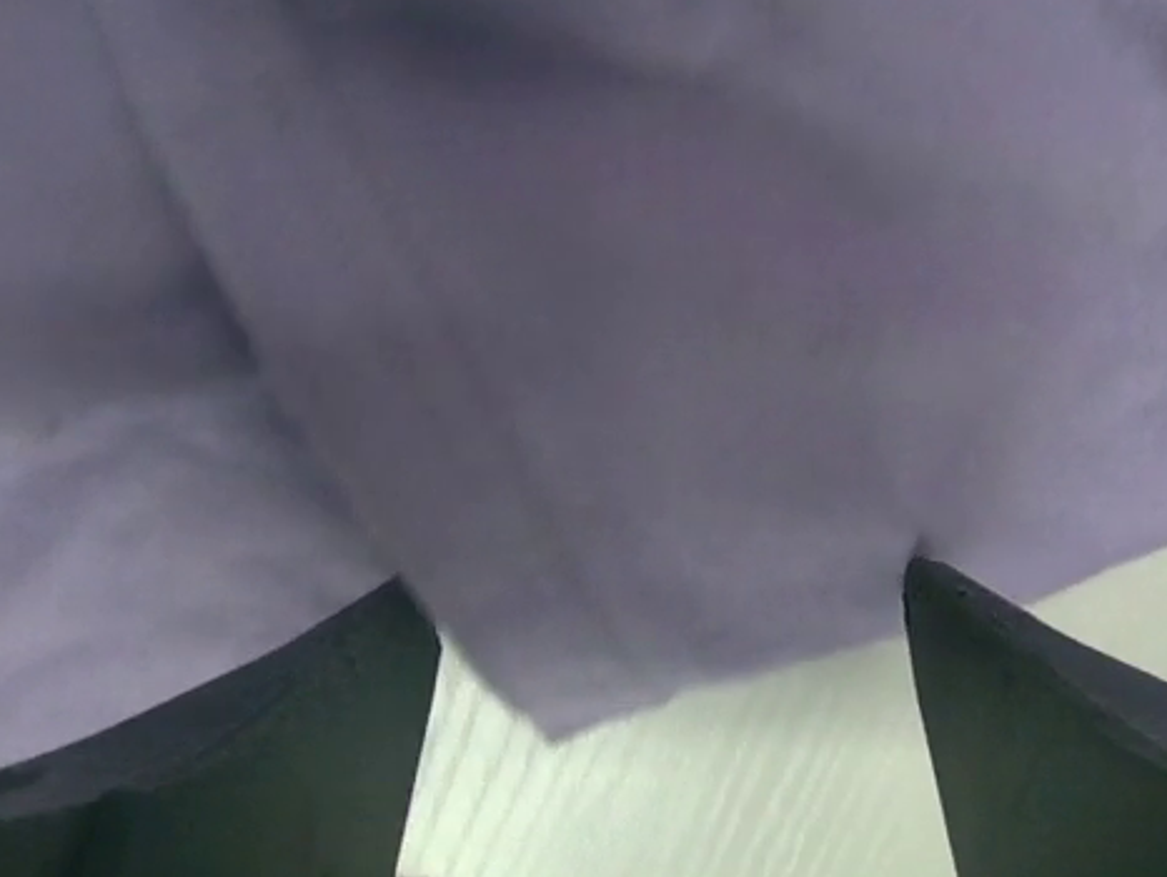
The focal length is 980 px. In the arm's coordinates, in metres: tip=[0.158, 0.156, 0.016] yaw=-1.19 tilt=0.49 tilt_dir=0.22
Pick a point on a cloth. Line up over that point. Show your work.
Cloth: at (694, 236)
Going straight down, the gripper lands at: (667, 571)
Offset right in the image: about 0.004 m
Offset up in the image: about 0.052 m
Image right, in the arm's axes = (cos(yaw), sin(yaw)) = (cos(-1.19), sin(-1.19)) = (0.372, -0.928)
Image up, in the arm's axes = (-sin(yaw), cos(yaw)) = (0.928, 0.372)
Move = offset right * image right + offset up * image up = 0.004 * (0.372, -0.928) + 0.052 * (0.928, 0.372) = (0.050, 0.016) m
Goal = tip + move = (0.158, 0.156) + (0.050, 0.016) = (0.208, 0.172) m
Distance to move = sqrt(0.050^2 + 0.016^2) = 0.052 m
Lined up before moving (within 0.02 m)? 0.052 >= 0.02, so no
